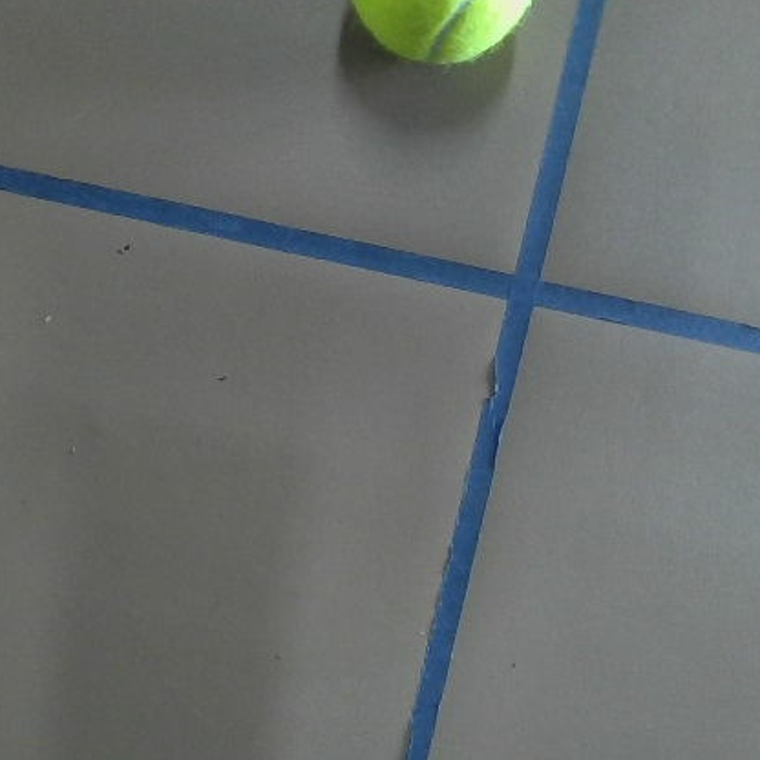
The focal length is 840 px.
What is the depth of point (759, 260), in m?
0.329
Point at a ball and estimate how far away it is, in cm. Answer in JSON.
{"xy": [443, 26], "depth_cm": 28.5}
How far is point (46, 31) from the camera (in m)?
0.338
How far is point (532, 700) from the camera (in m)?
0.339
